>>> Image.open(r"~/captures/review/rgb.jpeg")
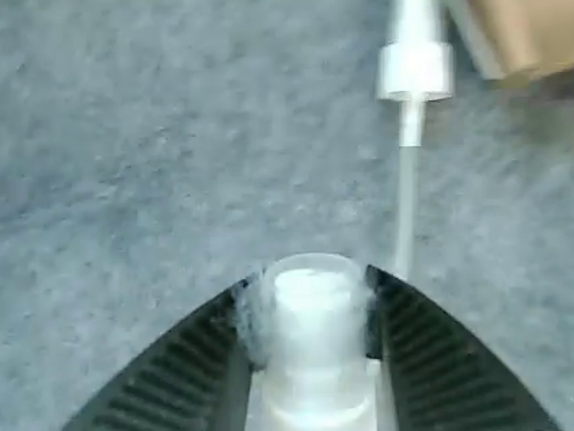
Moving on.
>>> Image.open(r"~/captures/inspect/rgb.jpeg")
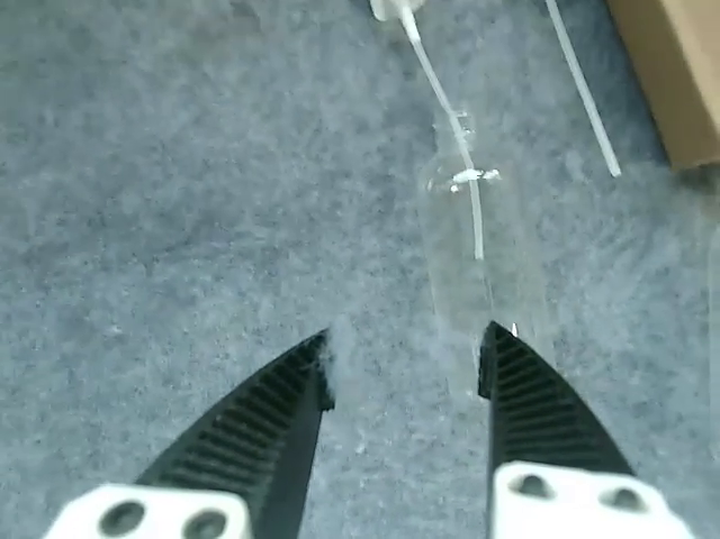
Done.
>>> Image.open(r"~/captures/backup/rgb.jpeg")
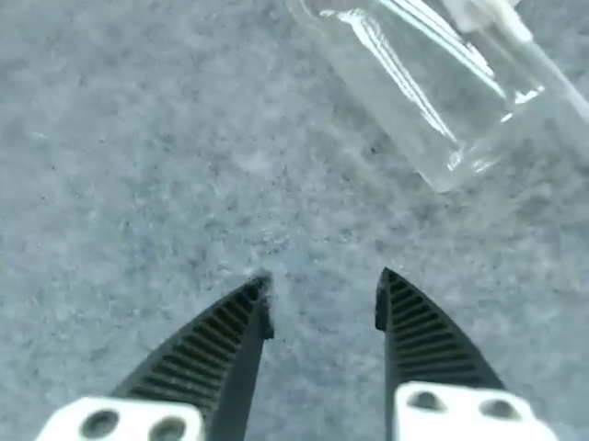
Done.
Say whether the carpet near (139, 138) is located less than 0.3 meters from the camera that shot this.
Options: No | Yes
Yes
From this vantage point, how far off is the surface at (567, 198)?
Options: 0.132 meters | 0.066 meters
0.132 meters
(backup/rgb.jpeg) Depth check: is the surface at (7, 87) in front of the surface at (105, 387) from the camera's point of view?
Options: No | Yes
No
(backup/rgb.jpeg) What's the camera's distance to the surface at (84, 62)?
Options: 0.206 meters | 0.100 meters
0.206 meters
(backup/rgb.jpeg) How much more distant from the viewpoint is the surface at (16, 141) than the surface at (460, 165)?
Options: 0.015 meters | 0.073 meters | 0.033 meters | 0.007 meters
0.073 meters
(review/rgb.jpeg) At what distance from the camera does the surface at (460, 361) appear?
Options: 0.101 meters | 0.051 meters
0.101 meters
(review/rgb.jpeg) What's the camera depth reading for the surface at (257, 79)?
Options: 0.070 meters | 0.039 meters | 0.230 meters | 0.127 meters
0.230 meters
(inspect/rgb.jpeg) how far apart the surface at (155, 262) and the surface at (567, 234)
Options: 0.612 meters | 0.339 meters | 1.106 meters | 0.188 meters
0.188 meters
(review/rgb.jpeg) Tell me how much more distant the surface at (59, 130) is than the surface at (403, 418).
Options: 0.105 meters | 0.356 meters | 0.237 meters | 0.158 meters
0.158 meters
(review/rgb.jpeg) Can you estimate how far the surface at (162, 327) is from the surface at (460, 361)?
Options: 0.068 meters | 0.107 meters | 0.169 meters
0.169 meters
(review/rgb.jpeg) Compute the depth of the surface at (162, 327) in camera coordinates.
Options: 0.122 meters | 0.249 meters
0.249 meters
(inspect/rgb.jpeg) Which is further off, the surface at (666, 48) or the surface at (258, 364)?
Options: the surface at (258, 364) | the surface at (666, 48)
the surface at (258, 364)
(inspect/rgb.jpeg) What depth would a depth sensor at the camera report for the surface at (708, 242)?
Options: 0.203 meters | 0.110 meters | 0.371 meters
0.203 meters
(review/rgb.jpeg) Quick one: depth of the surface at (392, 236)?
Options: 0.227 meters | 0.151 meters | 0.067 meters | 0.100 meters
0.227 meters
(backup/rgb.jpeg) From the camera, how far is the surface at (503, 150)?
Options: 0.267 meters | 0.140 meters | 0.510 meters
0.140 meters
